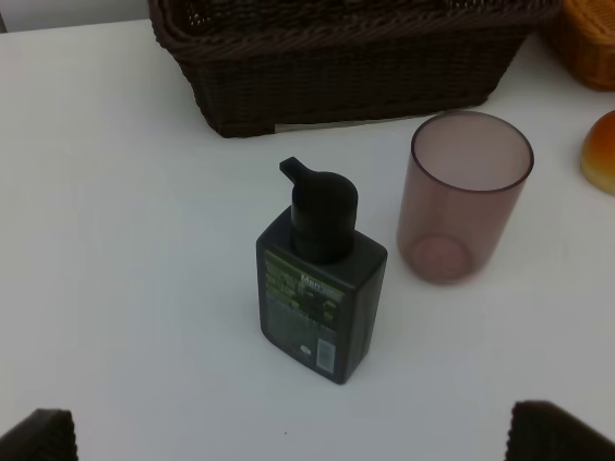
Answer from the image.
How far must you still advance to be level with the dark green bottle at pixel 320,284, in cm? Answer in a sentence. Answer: For the fingertips to be even with the dark green bottle at pixel 320,284, the arm must advance 19.6 cm.
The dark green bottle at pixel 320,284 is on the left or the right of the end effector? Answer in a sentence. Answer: With the gripper as reference, the dark green bottle at pixel 320,284 sits to the right.
